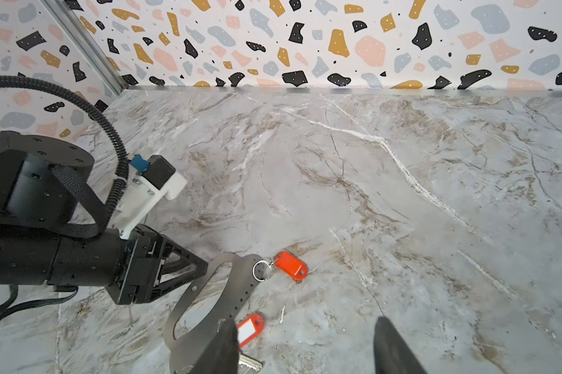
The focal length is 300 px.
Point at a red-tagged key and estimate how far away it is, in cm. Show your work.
Position in the image: (288, 261)
Opposite edges: (276, 254), (306, 276)
Size in pixels = sqrt((306 - 276)^2 + (276 - 254)^2) = 37 px
Physical size: about 4.7 cm
Depth = focal length * physical size / size in pixels = 300 * 4.7 / 37 = 38.1 cm
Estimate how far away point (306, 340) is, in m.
0.328
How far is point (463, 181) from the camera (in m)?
0.409
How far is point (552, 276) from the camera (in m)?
0.315
